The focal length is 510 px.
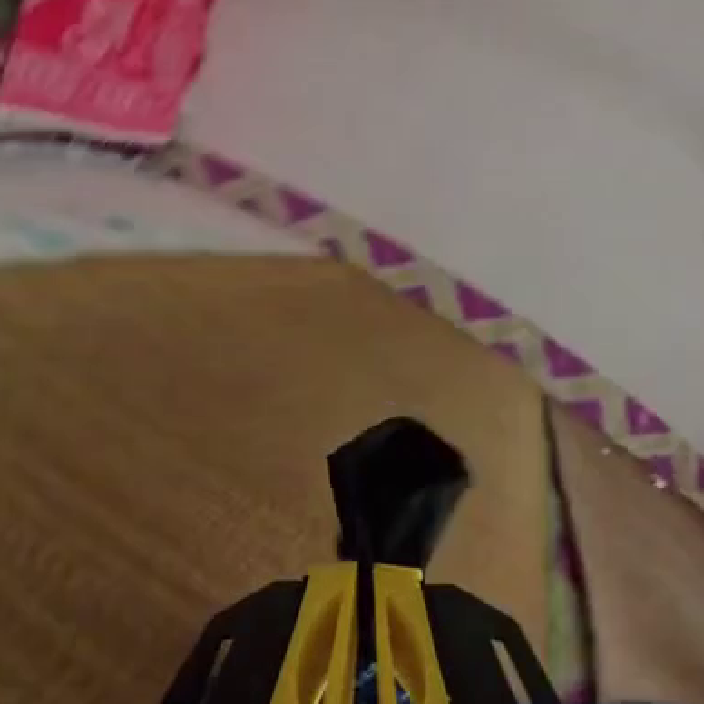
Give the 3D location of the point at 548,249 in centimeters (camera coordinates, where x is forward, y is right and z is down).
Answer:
(181.9, 68.3, -40.2)

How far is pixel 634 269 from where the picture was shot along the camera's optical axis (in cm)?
174.3

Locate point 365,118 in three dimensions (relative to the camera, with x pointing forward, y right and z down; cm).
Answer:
(191.9, 4.2, -88.3)

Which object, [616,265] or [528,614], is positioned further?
[616,265]

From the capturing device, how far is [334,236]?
200.2cm

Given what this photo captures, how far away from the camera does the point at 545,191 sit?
70.53 inches

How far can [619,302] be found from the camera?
1.776 metres

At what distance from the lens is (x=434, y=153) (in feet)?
6.134

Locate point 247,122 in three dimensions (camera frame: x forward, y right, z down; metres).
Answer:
(2.031, -0.401, -0.936)

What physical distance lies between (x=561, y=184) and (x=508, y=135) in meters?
0.248

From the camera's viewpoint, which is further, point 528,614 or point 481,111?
point 481,111

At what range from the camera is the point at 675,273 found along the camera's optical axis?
5.579 feet

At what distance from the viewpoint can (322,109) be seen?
1.957 meters

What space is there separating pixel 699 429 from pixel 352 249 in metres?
1.498

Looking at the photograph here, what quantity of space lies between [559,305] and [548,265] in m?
0.149

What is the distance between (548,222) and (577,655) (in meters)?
1.573

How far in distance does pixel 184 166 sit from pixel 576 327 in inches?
65.11

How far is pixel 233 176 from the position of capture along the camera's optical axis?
207.0 centimetres

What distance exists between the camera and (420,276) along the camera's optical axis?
195.2 centimetres

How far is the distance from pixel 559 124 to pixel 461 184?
0.414 meters
